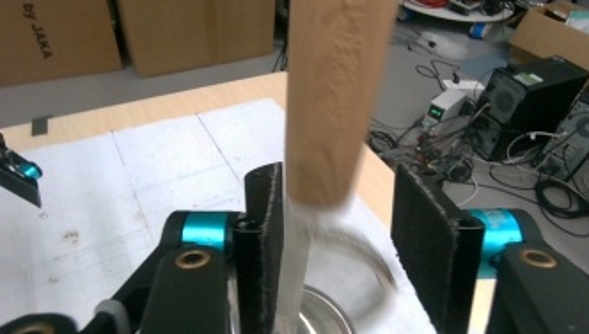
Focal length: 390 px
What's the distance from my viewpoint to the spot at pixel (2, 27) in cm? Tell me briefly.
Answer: 162 cm, roughly.
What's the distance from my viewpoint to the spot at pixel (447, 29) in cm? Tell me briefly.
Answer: 278 cm, roughly.
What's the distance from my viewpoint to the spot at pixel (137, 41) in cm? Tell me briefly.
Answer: 181 cm, roughly.
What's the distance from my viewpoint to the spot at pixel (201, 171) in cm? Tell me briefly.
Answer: 52 cm, roughly.
